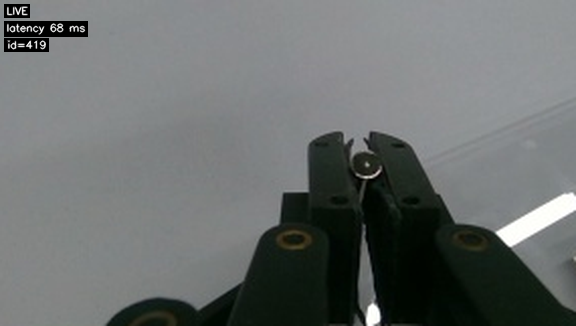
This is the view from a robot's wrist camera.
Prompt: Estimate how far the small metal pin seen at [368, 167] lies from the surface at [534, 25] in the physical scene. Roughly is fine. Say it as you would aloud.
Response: Thirteen centimetres

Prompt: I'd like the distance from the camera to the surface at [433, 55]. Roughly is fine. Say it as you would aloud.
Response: Seventeen centimetres

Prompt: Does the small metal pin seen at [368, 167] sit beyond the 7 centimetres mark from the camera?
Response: Yep

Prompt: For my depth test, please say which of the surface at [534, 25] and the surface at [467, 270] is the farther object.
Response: The surface at [534, 25]

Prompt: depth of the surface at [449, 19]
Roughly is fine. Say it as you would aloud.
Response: Seventeen centimetres

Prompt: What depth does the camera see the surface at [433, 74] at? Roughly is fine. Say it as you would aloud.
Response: Sixteen centimetres

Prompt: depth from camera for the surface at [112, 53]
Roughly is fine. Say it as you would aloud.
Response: Sixteen centimetres

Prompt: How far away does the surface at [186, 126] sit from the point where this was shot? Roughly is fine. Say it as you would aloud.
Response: Sixteen centimetres

